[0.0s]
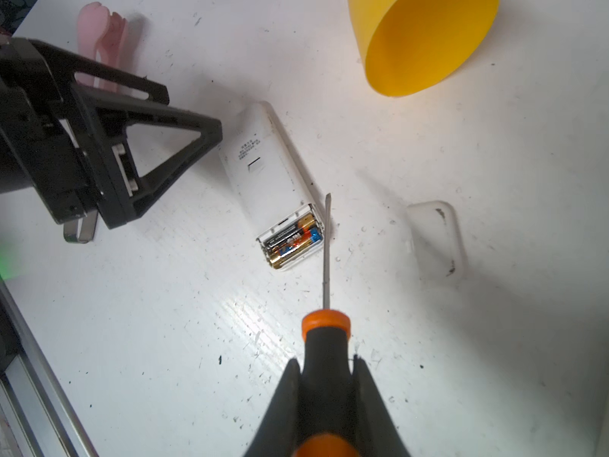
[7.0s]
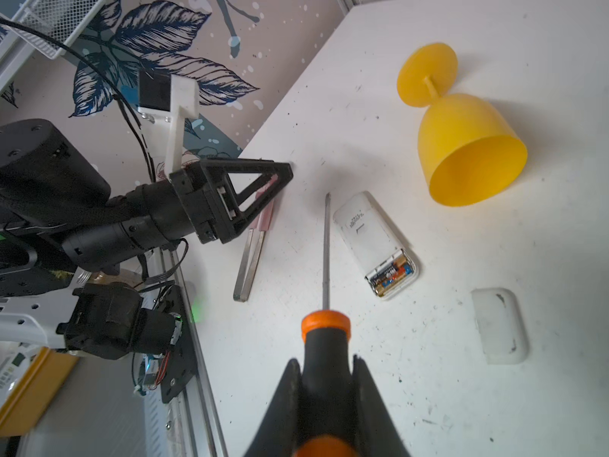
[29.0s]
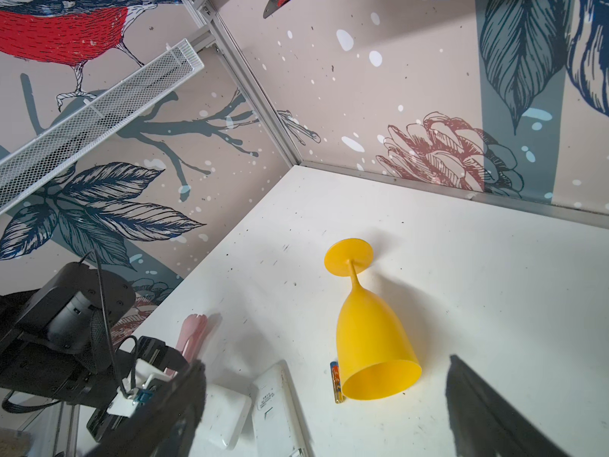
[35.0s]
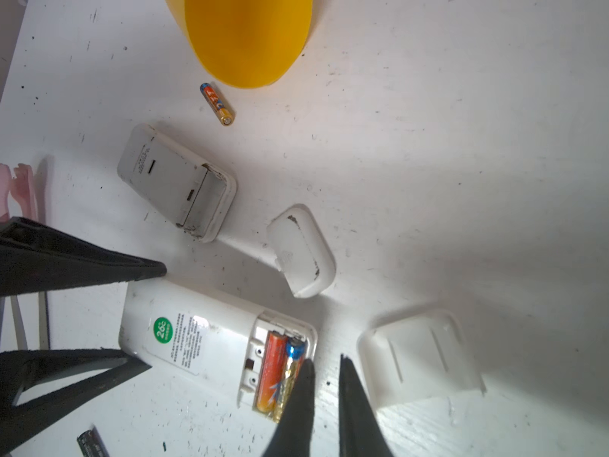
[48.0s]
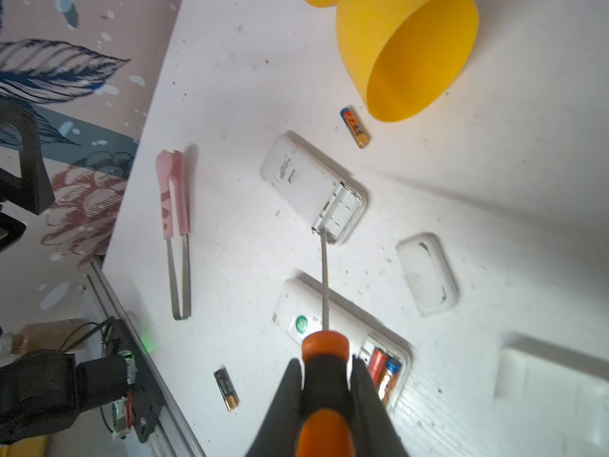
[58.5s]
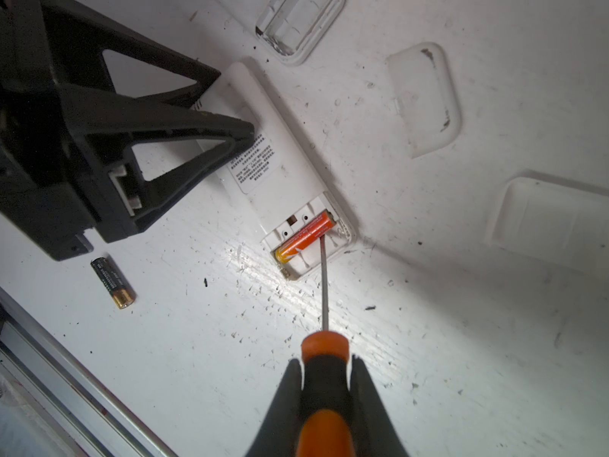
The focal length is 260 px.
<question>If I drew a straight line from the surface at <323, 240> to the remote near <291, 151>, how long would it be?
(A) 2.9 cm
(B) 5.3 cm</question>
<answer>B</answer>
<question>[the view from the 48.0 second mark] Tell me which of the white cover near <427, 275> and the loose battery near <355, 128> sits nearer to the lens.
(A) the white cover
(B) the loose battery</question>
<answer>A</answer>
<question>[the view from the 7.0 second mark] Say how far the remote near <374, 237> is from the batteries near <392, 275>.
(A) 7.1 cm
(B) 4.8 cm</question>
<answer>B</answer>
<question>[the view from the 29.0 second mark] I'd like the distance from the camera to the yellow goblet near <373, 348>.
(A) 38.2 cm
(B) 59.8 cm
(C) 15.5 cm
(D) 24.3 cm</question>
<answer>D</answer>
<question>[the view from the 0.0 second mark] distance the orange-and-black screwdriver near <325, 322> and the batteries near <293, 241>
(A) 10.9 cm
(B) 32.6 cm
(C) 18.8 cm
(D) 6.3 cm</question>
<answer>A</answer>
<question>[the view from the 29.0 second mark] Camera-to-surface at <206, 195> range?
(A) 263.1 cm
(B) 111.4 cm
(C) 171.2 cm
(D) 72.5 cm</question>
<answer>D</answer>
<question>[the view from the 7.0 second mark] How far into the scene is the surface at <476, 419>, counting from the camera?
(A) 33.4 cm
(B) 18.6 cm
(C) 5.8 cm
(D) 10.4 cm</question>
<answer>B</answer>
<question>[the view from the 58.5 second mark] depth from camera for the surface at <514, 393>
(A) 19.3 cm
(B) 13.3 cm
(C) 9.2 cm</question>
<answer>B</answer>
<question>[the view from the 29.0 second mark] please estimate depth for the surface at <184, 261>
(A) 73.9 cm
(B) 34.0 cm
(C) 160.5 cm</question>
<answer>A</answer>
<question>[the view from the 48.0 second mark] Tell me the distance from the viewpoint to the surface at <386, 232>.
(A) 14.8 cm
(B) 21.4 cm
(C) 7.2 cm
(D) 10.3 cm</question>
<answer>B</answer>
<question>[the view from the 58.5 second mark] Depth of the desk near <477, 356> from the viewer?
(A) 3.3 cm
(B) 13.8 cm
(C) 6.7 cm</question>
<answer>B</answer>
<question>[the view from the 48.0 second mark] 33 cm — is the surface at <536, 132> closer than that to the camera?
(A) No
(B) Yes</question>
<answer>B</answer>
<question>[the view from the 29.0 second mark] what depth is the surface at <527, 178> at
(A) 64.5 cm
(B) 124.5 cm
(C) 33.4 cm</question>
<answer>C</answer>
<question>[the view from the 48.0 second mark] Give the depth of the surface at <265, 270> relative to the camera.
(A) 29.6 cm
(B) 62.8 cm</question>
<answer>A</answer>
